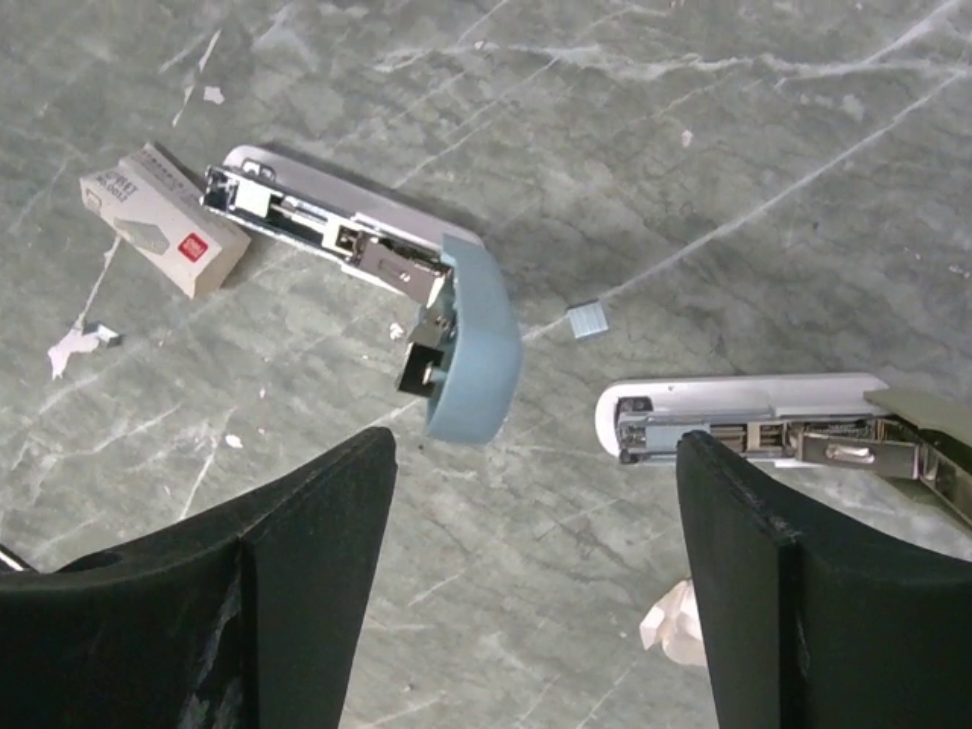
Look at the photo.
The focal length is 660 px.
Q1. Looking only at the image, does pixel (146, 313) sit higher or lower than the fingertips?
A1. Pixel (146, 313) is higher in the image.

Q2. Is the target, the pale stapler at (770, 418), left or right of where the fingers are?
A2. For the pale stapler at (770, 418), it's right.

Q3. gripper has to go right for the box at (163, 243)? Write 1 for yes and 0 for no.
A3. 0

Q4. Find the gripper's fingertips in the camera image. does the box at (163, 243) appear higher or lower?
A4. The box at (163, 243) is higher in the camera image.

